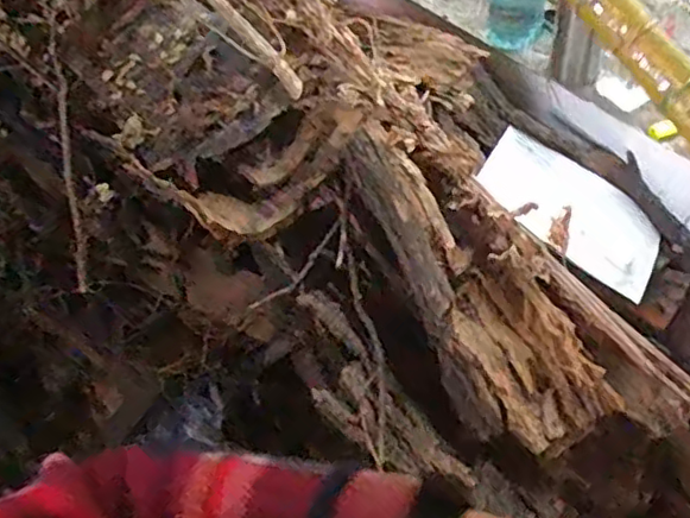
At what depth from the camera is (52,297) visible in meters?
1.13

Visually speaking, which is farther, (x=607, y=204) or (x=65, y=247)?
(x=65, y=247)

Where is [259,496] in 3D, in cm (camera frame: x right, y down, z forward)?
(-3.5, 9.8, 29.8)

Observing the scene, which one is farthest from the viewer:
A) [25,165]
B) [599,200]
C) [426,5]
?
[25,165]

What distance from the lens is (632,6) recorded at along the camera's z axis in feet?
1.19

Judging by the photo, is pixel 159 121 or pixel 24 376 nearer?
pixel 159 121

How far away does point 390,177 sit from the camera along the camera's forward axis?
78.5 cm

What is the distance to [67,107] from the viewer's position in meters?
1.09

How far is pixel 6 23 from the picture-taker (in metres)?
1.15

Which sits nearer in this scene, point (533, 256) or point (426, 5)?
point (533, 256)

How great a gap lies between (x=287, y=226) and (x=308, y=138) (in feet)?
0.39

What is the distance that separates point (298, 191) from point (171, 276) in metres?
0.38

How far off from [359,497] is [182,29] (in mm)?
867

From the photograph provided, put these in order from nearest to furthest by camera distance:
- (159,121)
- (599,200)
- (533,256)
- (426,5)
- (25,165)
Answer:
(533,256) < (599,200) < (159,121) < (426,5) < (25,165)

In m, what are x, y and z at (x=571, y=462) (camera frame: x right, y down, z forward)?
(0.317, 0.285, 0.987)

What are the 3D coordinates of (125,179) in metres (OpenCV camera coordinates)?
(-0.317, -0.114, 1.055)

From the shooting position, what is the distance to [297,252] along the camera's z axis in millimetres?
892

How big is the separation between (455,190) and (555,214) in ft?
0.39

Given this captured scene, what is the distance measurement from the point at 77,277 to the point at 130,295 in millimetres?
80

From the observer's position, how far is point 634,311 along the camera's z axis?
837mm

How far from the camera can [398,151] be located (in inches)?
30.77

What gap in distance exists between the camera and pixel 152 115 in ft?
3.10

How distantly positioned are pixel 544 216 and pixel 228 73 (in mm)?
429
